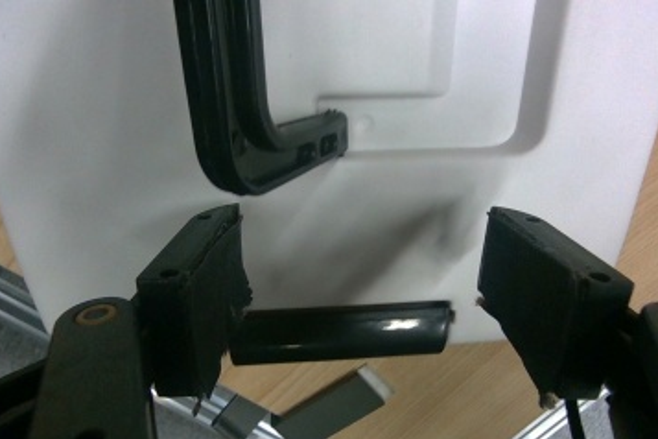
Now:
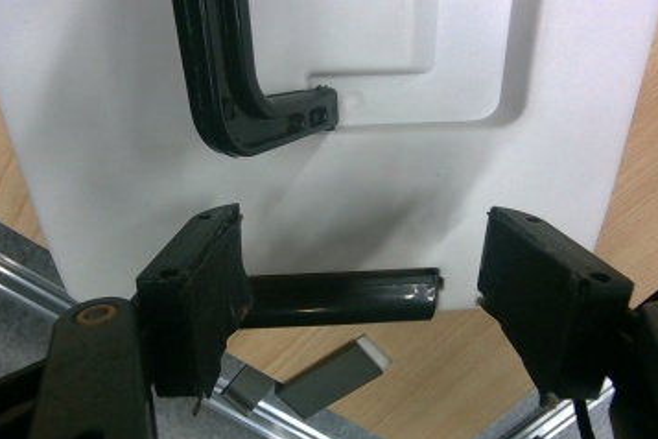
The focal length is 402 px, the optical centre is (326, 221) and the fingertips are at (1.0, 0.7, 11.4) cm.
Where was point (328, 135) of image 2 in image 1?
[336, 162]
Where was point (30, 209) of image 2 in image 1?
[4, 234]
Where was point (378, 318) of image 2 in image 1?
[383, 350]
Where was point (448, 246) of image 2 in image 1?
[460, 274]
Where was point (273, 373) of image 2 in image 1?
[269, 405]
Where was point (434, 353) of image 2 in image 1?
[437, 382]
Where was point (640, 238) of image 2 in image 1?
[649, 263]
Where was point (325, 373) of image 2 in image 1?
[324, 404]
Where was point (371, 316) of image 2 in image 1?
[377, 350]
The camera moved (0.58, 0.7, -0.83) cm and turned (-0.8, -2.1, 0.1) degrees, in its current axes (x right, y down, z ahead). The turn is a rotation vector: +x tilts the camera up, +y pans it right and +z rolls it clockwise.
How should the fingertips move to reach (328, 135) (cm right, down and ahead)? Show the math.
In image 1: (336, 162)
Lens distortion: small
Corrected for the turn = (336, 162) rotated by (0.8, 2.1, -0.1) degrees = (351, 156)
Parallax in x = 351 - 328 = 23 px
Pixels from centre = 351 - 326 = 25 px
Depth = (focal length * move right - pixels from centre * move ahead) / parallax = (402 * 0.58 - 25 * (-0.83)) / 23 = (233.16 - (-20.75)) / 23 = 253.91 / 23 = 11.0 cm
Right of the camera = (x - centre x) * depth / focal length = (328 - 326) * 11.0 / 402 = 0.1 cm
Down from the camera = (y - centre y) * depth / focal length = (135 - 221) * 11.0 / 402 = -2.4 cm
From the fingertips = (right, down, depth) - fingertips = (0.1, -2.4, 11.0) - (1.0, 0.7, 11.4) = (-0.9, -3.1, -0.4) cm
Would closing now pinch that exact spot? no
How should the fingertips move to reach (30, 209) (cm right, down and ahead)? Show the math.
In image 1: (4, 234)
Lens distortion: small
Corrected for the turn = (4, 234) rotated by (0.8, 2.1, -0.1) degrees = (28, 229)
Parallax in y = 229 - 209 = 20 px
Pixels from centre = 229 - 221 = 8 px
Depth = (focal length * move down - pixels from centre * move ahead) / parallax = (402 * 0.7 - 8 * (-0.83)) / 20 = (281.4 - (-6.64)) / 20 = 288.04 / 20 = 14.4 cm
Right of the camera = (x - centre x) * depth / focal length = (30 - 326) * 14.4 / 402 = -10.6 cm
Down from the camera = (y - centre y) * depth / focal length = (209 - 221) * 14.4 / 402 = -0.4 cm
From the fingertips = (right, down, depth) - fingertips = (-10.6, -0.4, 14.4) - (1.0, 0.7, 11.4) = (-11.6, -1.1, 3.0) cm
Would closing now pinch that exact spot? no
